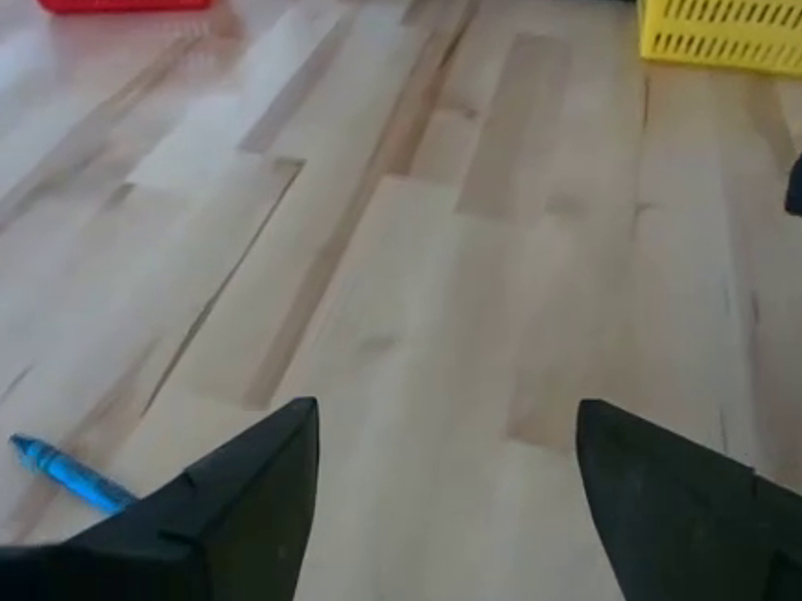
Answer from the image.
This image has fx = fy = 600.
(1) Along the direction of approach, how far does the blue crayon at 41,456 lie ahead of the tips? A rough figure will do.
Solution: 0.08 meters
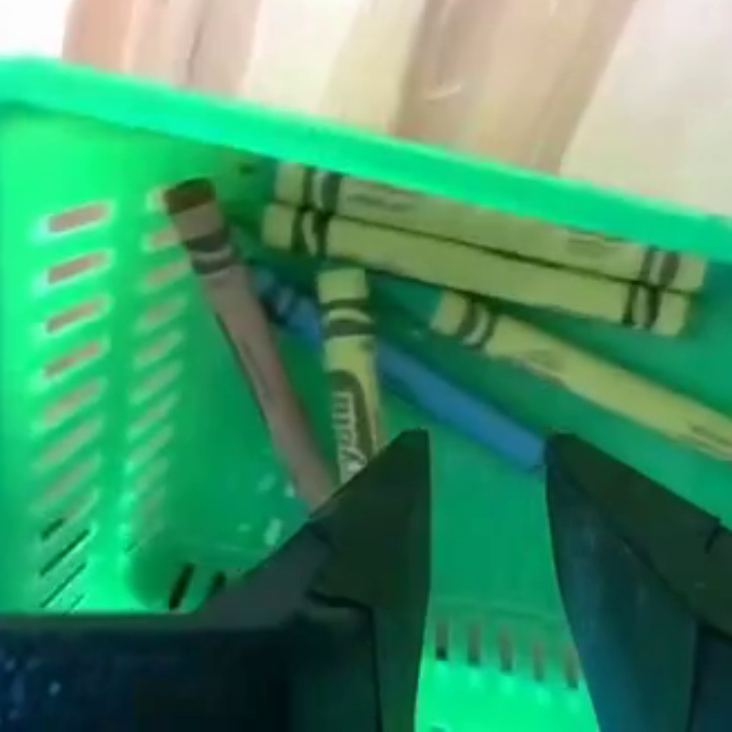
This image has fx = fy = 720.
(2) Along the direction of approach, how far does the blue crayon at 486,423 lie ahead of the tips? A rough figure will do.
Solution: 0.03 meters
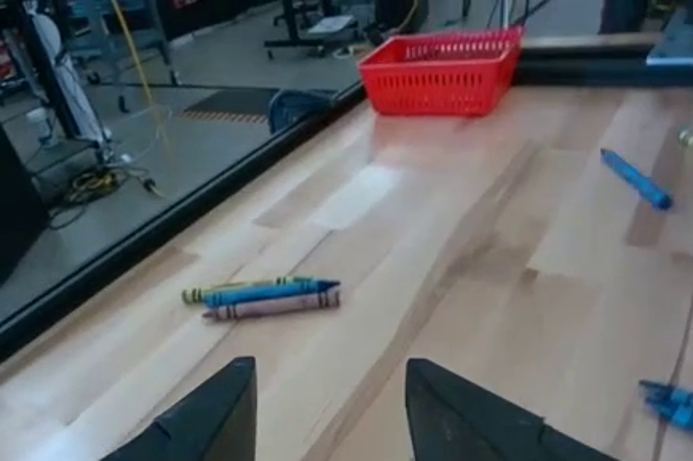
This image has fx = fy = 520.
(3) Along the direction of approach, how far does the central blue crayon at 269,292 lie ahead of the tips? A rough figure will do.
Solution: 0.23 meters
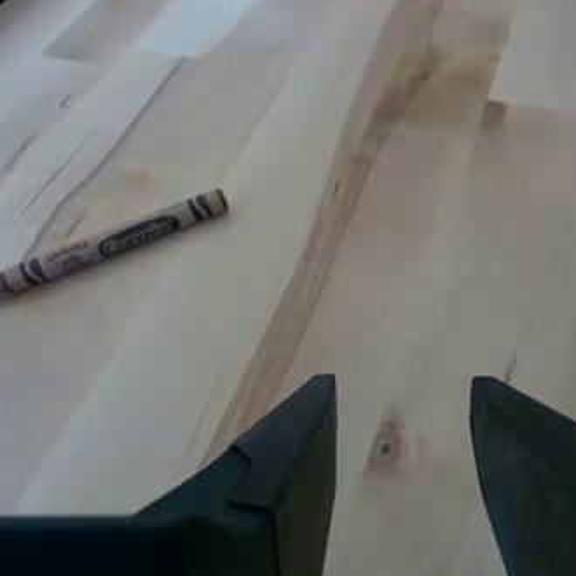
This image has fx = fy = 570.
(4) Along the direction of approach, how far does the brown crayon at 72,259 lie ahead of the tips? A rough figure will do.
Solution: 0.09 meters
